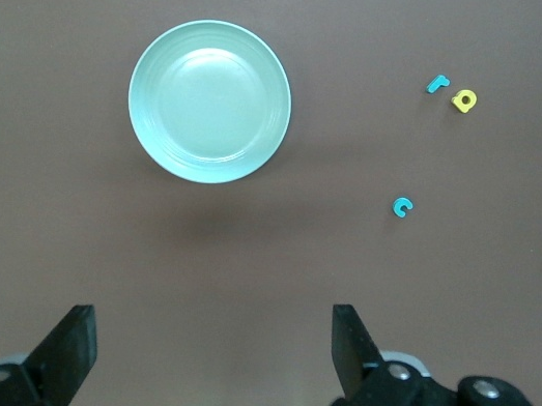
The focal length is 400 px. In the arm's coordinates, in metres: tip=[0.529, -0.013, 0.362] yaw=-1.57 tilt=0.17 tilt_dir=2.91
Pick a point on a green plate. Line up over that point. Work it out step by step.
Green plate: pixel (209, 102)
Where the gripper would land: (243, 138)
Gap right in the picture ≈ -0.042 m
Gap up in the picture ≈ 0.046 m
Picture right, in the arm's axes = (cos(yaw), sin(yaw)) = (cos(-1.57), sin(-1.57)) = (0.001, -1.000)
Picture up, in the arm's axes = (-sin(yaw), cos(yaw)) = (1.000, 0.001)
Move = gap right × picture right + gap up × picture up = -0.042 × (0.001, -1.000) + 0.046 × (1.000, 0.001) = (0.046, 0.042) m
Target = tip + move = (0.529, -0.013) + (0.046, 0.042) = (0.575, 0.029) m
Distance to move = √(0.046² + 0.042²) = 0.062 m
Already lined up (within 0.02 m)? 0.062 ≥ 0.02, so no
